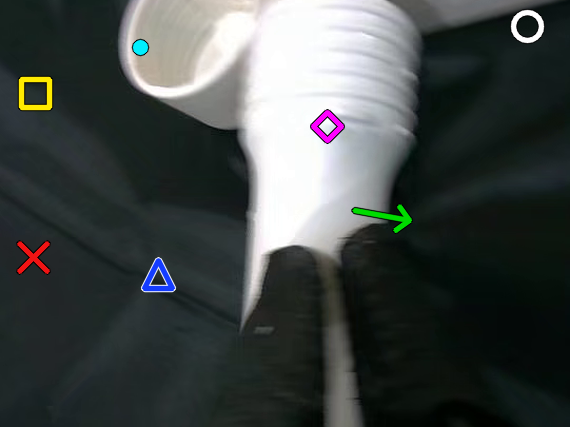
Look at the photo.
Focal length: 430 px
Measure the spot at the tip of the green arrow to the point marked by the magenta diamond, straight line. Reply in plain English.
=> distance from the spot at the tip of the green arrow to the point marked by the magenta diamond is roughly 3.9cm
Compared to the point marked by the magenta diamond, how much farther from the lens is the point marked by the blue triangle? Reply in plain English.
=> The depth gap between the point marked by the magenta diamond and the farther point marked by the blue triangle is 5.9cm.
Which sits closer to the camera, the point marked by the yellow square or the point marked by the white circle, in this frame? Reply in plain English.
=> Looking at the point marked by the yellow square and the point marked by the white circle, the camera sits closer to the point marked by the white circle.
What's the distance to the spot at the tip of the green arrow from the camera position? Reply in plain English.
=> Looking through the camera, the spot at the tip of the green arrow is about 12.2cm away.
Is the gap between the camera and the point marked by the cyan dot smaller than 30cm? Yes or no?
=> yes
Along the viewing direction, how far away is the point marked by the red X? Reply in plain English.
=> The point marked by the red X sits 20.8cm from the camera.
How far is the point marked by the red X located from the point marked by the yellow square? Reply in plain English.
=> The vector from the point marked by the red X to the point marked by the yellow square has a length of 8.8cm.
